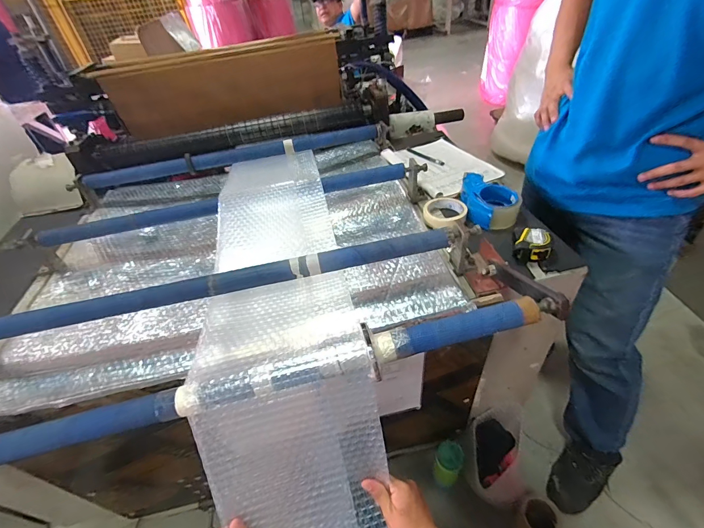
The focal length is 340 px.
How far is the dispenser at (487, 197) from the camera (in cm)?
76.7
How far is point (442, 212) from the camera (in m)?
0.753
